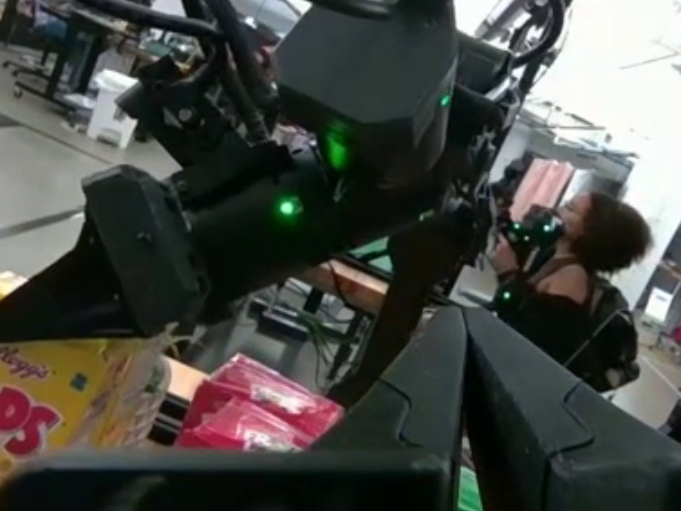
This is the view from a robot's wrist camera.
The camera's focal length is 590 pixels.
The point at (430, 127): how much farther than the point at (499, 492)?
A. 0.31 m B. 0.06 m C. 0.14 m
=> C
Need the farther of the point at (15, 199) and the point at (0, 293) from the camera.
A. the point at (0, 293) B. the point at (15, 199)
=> B
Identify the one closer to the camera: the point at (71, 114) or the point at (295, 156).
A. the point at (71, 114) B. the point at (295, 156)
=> B
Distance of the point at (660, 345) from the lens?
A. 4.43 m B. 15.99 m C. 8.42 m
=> A
